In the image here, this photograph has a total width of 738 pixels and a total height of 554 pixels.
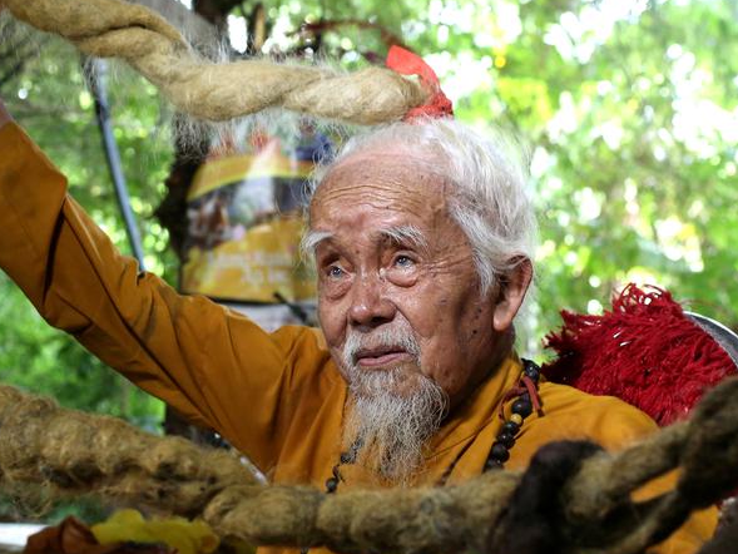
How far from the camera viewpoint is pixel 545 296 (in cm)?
753

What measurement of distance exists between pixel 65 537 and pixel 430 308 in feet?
6.04

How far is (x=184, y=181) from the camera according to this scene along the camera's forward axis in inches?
168

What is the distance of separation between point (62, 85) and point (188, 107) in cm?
325

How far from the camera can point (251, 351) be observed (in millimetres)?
1929

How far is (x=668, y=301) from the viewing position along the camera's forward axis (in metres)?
2.22

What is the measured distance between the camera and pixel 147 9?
1.79 m

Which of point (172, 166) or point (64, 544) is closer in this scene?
point (64, 544)

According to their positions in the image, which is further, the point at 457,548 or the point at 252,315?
the point at 252,315

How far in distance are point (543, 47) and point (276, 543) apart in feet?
24.9

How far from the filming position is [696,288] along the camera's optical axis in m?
7.07

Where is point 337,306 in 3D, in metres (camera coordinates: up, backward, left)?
(-0.04, -1.76, 0.04)

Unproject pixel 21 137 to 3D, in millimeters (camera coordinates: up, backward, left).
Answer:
(200, -1800, 498)

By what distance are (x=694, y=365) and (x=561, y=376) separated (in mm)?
235

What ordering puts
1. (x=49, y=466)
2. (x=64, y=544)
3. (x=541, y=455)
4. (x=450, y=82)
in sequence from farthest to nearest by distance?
(x=450, y=82) > (x=64, y=544) > (x=49, y=466) > (x=541, y=455)

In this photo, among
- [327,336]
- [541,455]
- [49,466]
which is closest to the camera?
[541,455]

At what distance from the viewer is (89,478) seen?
4.02ft

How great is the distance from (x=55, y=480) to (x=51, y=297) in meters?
0.63

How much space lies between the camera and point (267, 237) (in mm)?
3690

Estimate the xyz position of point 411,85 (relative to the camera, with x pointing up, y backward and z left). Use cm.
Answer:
(27, -179, -6)

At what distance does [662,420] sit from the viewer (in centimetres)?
199

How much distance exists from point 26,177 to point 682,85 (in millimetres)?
8129

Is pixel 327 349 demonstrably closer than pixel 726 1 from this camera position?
Yes
